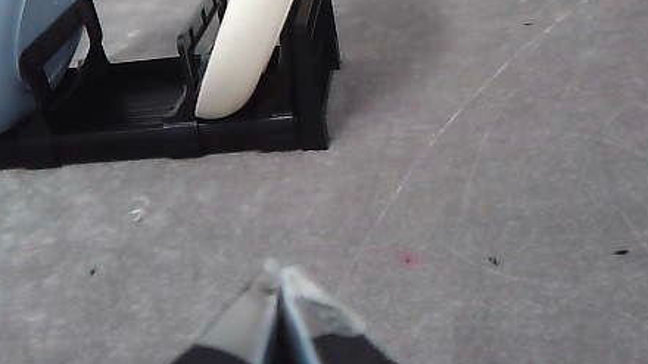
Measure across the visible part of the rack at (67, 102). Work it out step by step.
Actual span ≈ 9.6 cm
Edge pixels: (61, 14), (72, 163)
Span in the image = sqrt((72 - 61)^2 + (163 - 14)^2) = 149 px
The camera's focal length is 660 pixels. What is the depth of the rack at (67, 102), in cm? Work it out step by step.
Depth = focal length * actual span / span in the image = 660 * 9.6 / 149 = 42.5 cm
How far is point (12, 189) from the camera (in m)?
0.425
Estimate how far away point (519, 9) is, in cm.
50.4
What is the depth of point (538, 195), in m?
0.323
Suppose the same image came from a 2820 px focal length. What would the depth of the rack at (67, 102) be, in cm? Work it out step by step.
Depth = focal length * actual span / span in the image = 2820 * 9.6 / 149 = 181.7 cm
